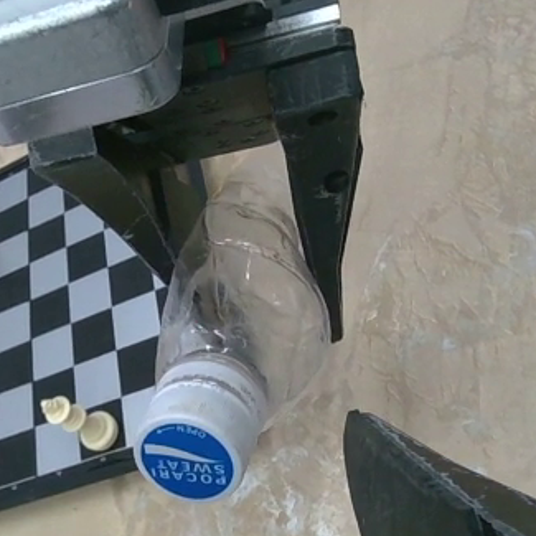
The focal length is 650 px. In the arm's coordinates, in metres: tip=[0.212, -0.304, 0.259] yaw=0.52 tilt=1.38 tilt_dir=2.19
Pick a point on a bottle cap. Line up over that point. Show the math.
Bottle cap: pixel (198, 436)
Where the gripper would land: (179, 445)
Gap right in the picture: about 0.005 m
Gap up in the picture: about 0.002 m
Picture right, in the arm's axes = (cos(yaw), sin(yaw)) = (cos(0.52), sin(0.52)) = (0.868, 0.497)
Picture up, in the arm's axes = (-sin(yaw), cos(yaw)) = (-0.497, 0.868)
Move = gap right * picture right + gap up * picture up = 0.005 * (0.868, 0.497) + 0.002 * (-0.497, 0.868) = (0.003, 0.004) m
New position = tip + move = (0.212, -0.304) + (0.003, 0.004) = (0.215, -0.300) m
Length of the move = sqrt(0.003^2 + 0.004^2) = 0.005 m
Lined up already (within 0.02 m)? 0.005 < 0.02, so yes
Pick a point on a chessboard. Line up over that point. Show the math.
Chessboard: pixel (55, 319)
Where the gripper would land: (179, 445)
Gap right in the picture: about -0.211 m
Gap up in the picture: about 0.190 m
Picture right, in the arm's axes = (cos(yaw), sin(yaw)) = (cos(0.52), sin(0.52)) = (0.868, 0.497)
Picture up, in the arm's axes = (-sin(yaw), cos(yaw)) = (-0.497, 0.868)
Move = gap right * picture right + gap up * picture up = -0.211 * (0.868, 0.497) + 0.190 * (-0.497, 0.868) = (-0.278, 0.060) m
New position = tip + move = (0.212, -0.304) + (-0.278, 0.060) = (-0.066, -0.244) m
Length of the move = sqrt((-0.278)^2 + 0.060^2) = 0.284 m
Lined up already (within 0.02 m)? 0.284 >= 0.02, so no
